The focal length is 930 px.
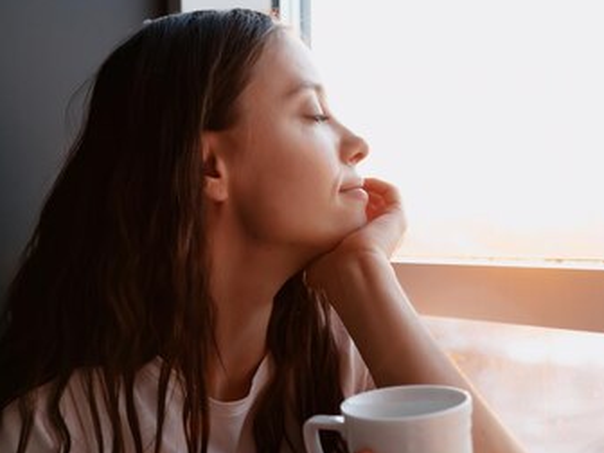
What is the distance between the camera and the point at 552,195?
1294 mm

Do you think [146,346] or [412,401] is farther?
[146,346]

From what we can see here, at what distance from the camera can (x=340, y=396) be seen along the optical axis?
1.15 m

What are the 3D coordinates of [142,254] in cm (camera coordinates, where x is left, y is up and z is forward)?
(17, -3, 102)

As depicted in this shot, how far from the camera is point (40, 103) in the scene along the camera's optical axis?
1.36 metres

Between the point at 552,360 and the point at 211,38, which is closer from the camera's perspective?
the point at 211,38

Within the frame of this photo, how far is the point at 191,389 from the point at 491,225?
0.57 m

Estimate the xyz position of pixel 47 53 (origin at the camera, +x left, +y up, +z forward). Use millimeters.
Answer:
(377, 258, 1368)

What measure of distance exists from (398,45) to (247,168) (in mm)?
547

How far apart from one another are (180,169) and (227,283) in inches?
6.1

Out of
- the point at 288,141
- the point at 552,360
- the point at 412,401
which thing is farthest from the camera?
the point at 552,360

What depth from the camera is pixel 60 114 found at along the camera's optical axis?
1.38m

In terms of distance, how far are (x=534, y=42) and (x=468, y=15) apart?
12 centimetres

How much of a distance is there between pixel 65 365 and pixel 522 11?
0.78m

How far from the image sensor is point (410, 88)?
4.79 ft

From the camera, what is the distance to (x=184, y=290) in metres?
1.02

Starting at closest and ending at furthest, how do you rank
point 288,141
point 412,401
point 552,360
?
point 412,401 → point 288,141 → point 552,360

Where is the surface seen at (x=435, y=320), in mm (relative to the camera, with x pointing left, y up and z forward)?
(-202, -144, 1433)

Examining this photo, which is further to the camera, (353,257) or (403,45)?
(403,45)

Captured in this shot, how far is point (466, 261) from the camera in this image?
1.37m

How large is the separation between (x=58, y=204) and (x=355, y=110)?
24.6 inches

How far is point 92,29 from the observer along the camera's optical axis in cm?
142

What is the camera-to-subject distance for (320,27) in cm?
162
